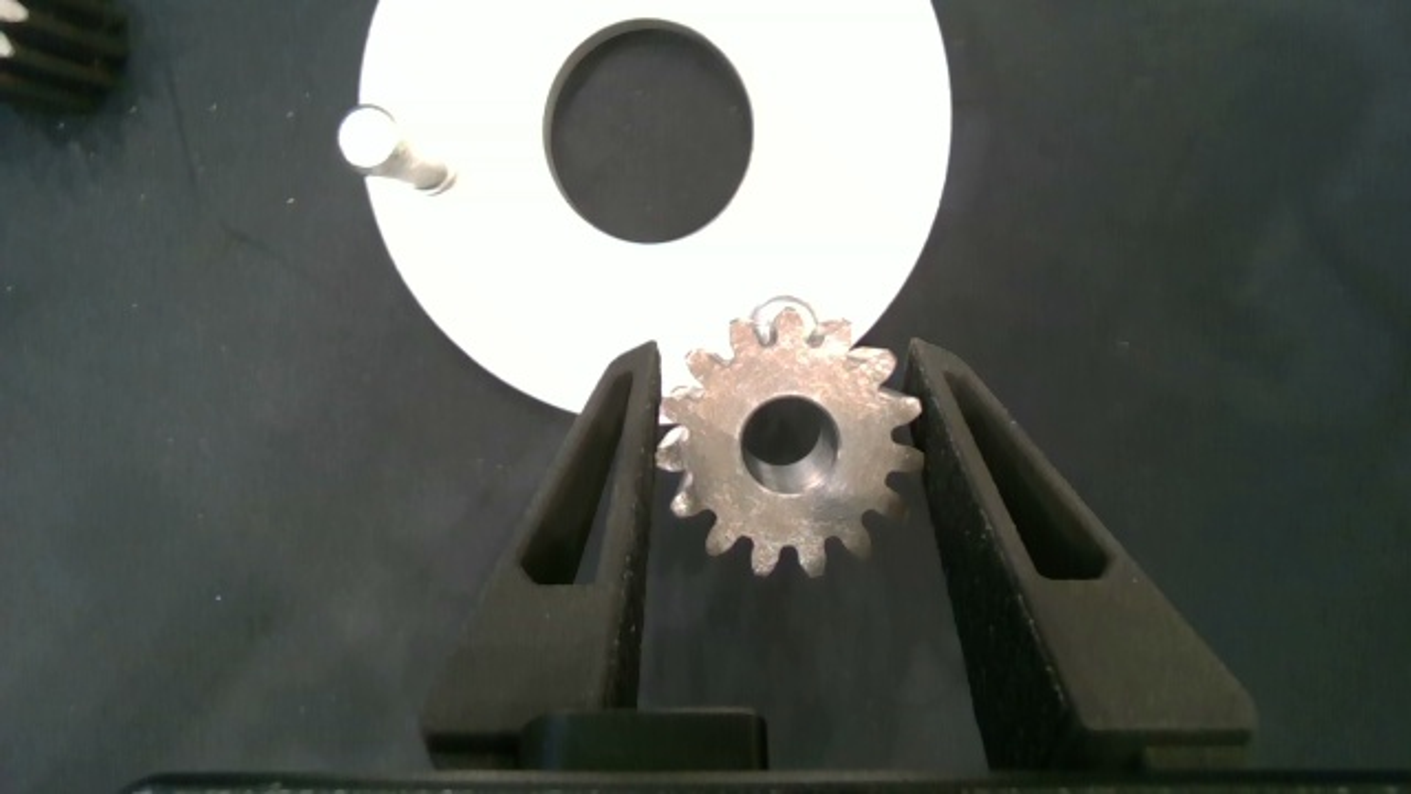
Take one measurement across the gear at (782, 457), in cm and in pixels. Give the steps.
True size: about 3.6 cm
Edge pixels: (749, 537), (842, 320)
Size in the image = sqrt((842 - 749)^2 + (537 - 320)^2) = 236 px
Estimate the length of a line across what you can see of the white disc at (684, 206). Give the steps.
True size: about 13.5 cm
Edge pixels: (373, 206), (935, 206)
Size in the image = 935 - 373 = 562 px
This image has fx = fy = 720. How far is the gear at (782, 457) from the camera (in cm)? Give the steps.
Depth = focal length * true size / size in the image = 720 * 3.6 / 236 = 11.0 cm
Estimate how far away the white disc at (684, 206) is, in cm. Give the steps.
Depth = focal length * true size / size in the image = 720 * 13.5 / 562 = 17.3 cm
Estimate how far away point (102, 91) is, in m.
0.180
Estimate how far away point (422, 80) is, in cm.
16.8
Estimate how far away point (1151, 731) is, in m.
0.062
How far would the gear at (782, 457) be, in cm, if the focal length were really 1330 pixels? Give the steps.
Depth = focal length * true size / size in the image = 1330 * 3.6 / 236 = 20.3 cm
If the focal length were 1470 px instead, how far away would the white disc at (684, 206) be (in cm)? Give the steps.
Depth = focal length * true size / size in the image = 1470 * 13.5 / 562 = 35.3 cm
